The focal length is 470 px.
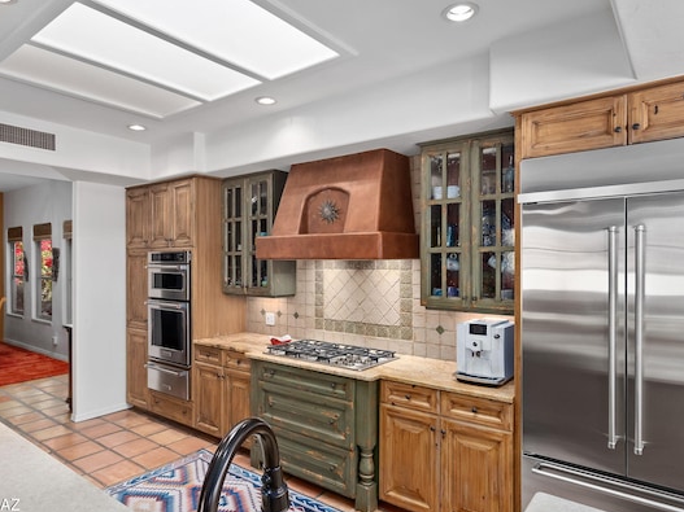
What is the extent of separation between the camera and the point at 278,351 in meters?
3.53

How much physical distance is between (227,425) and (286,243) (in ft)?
5.37

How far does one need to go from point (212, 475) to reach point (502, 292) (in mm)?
2323

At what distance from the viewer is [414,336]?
3.54m

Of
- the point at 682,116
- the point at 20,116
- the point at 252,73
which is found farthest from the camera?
the point at 20,116

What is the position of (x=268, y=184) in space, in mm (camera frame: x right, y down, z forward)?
(-645, -619, 4078)

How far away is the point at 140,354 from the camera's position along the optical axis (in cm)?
470

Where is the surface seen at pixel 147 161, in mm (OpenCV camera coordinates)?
(-1855, -902, 4423)

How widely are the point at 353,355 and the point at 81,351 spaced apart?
2.81 meters

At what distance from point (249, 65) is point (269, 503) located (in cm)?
244

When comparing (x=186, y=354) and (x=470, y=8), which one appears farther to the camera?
(x=186, y=354)

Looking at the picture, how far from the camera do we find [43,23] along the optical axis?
2.19 m

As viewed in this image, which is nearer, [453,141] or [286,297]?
[453,141]

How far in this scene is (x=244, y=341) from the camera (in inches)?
163

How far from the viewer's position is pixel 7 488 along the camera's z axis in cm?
126

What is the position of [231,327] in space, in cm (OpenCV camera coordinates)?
(-107, 69, 453)

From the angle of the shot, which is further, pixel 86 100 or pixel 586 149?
pixel 86 100

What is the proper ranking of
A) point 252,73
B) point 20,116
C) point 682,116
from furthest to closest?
point 20,116 → point 252,73 → point 682,116

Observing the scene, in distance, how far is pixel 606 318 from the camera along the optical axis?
7.32 ft

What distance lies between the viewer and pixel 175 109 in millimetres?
3479

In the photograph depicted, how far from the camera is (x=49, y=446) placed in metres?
3.88

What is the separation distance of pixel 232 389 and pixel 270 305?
906mm

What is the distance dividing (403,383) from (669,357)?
135 cm
